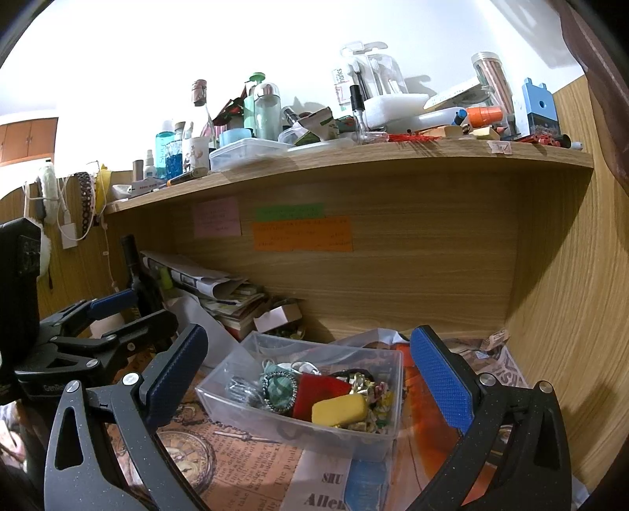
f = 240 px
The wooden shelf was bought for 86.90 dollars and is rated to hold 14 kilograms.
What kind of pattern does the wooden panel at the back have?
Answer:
wood grain
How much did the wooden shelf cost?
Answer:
The wooden shelf cost 86.90 dollars.
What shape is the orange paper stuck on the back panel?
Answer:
It is a wide rectangle.
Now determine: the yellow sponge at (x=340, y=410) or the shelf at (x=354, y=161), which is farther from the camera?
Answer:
yellow sponge
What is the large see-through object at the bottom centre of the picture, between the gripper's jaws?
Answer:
It is a clear plastic container filled with small items.
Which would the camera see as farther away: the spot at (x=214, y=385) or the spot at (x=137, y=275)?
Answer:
spot at (x=137, y=275)
